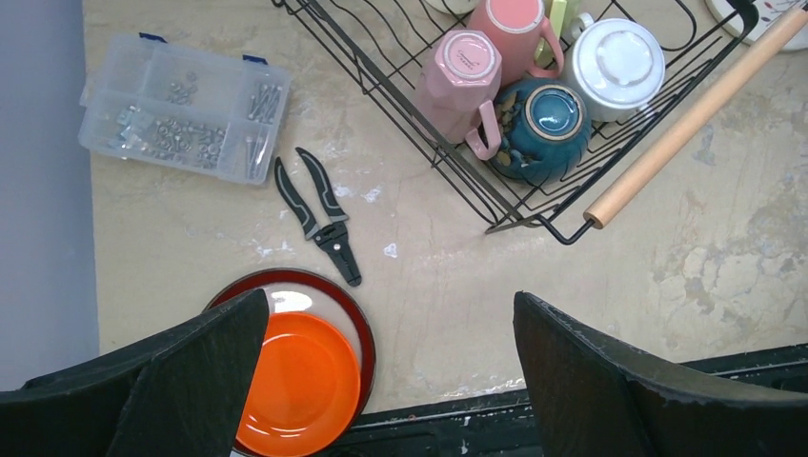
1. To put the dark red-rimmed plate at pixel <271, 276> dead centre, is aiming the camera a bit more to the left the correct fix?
yes
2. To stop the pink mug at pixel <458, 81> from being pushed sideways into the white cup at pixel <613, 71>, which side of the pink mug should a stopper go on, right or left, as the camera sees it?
right
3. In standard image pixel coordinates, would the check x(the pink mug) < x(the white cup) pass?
yes
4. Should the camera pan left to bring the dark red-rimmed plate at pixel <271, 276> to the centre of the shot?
yes
